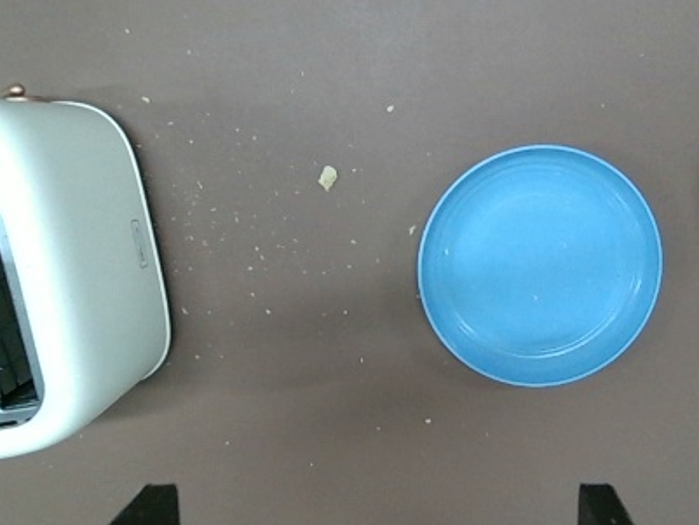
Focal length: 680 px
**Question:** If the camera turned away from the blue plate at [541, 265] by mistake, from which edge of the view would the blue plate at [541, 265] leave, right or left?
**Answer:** Right.

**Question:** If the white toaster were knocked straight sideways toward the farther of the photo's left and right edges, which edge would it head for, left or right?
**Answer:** Right.

